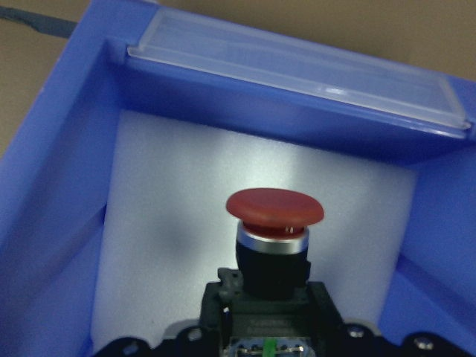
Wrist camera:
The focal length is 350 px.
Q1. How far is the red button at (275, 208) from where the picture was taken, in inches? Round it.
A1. The distance between the lens and the red button at (275, 208) is 5 in.

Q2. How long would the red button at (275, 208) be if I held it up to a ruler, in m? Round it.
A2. Physically, the red button at (275, 208) is about 0.04 m in length.

